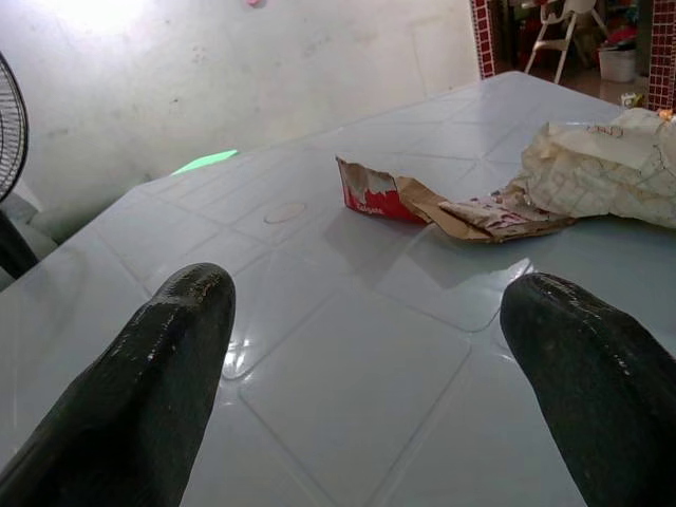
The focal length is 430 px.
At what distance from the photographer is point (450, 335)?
0.760 feet

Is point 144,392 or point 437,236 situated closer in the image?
point 144,392

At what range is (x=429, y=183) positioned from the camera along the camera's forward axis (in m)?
0.434

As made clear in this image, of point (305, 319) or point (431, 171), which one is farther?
point (431, 171)

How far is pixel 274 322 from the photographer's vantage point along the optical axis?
0.960 feet

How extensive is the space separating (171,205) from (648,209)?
0.605 meters

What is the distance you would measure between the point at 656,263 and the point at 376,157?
1.223 ft

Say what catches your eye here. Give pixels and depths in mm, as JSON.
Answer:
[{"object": "carton", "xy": [379, 195], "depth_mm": 372}]

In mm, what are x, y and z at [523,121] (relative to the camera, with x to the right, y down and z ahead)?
(223, -161, 518)

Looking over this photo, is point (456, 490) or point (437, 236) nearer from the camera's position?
point (456, 490)

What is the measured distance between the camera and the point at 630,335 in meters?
0.071

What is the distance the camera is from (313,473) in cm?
18.1

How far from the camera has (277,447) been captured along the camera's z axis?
19.9 centimetres

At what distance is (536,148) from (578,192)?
42mm

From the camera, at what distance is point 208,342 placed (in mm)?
84

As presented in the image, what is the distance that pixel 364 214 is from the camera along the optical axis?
41.0 centimetres

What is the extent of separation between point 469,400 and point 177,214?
51.8 cm

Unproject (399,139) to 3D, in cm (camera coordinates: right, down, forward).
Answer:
(8.4, -16.1, 60.3)
